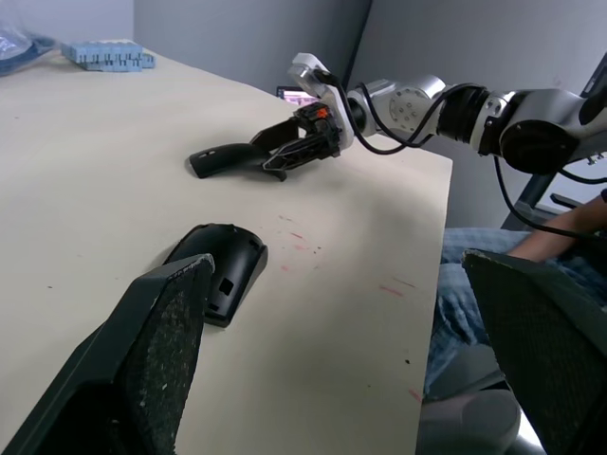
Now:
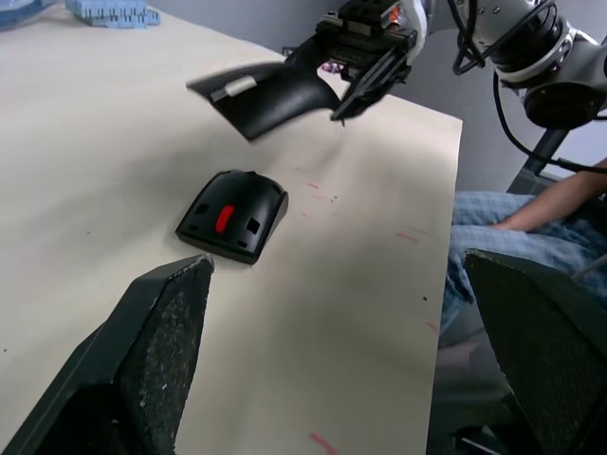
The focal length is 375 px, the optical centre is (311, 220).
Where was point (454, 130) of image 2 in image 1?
[444, 171]
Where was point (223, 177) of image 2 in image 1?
[199, 232]
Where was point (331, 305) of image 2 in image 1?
[306, 372]
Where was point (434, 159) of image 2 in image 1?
[423, 203]
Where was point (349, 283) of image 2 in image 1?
[327, 346]
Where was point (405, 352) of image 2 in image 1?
[383, 426]
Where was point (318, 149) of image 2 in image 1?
[303, 195]
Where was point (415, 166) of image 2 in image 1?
[403, 211]
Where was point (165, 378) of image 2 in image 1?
on the gripper
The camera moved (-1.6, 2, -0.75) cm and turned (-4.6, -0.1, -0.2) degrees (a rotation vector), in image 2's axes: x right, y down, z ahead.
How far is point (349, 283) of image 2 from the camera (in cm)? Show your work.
In image 1: (327, 346)
Lens distortion: small
With the camera's turn undone = (327, 346) rotated by (4.6, 0.1, 0.2) degrees = (327, 313)
Shift in y = 313 - 283 = 30 px
Pixels from centre = 313 - 220 = 93 px
Depth = (focal length * move down - pixels from centre * move ahead) / shift = (375 * 2 - 93 * (-0.75)) / 30 = (750 - (-69.75)) / 30 = 819.75 / 30 = 27.3 cm
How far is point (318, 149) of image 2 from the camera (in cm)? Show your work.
In image 1: (303, 195)
Lens distortion: small
With the camera's turn undone = (303, 195) rotated by (4.6, 0.1, 0.2) degrees = (304, 165)
Shift in y = 165 - 149 = 16 px
Pixels from centre = 165 - 220 = -55 px
Depth = (focal length * move down - pixels from centre * move ahead) / shift = (375 * 2 - (-55) * (-0.75)) / 16 = (750 - 41.25) / 16 = 708.75 / 16 = 44.3 cm
